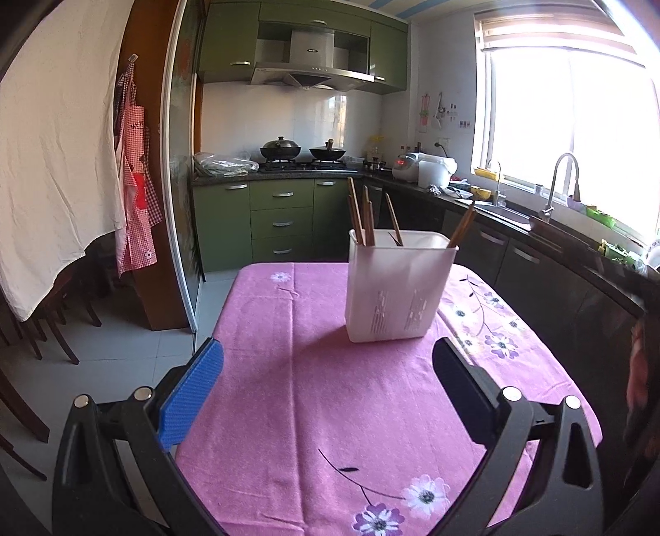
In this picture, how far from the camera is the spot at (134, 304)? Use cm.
approximately 147.3 centimeters
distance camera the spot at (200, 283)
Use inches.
approximately 69.7 inches
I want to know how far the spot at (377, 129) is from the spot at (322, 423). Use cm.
approximately 268.1 centimeters
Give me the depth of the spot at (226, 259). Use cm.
approximately 184.4 centimeters
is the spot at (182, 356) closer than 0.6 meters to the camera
no
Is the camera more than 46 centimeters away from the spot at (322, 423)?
no
